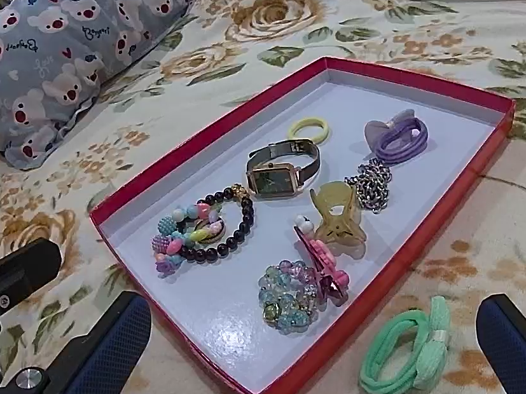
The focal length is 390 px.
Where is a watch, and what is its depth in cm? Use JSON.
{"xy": [272, 180], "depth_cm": 28.6}
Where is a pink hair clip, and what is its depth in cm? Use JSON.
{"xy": [332, 280], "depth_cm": 20.4}
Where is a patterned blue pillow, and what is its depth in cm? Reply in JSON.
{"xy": [35, 65], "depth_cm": 50.8}
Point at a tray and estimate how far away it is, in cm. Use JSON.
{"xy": [208, 303], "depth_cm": 22.4}
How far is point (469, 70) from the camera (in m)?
0.394
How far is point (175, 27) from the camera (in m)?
0.740
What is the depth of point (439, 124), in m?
0.322
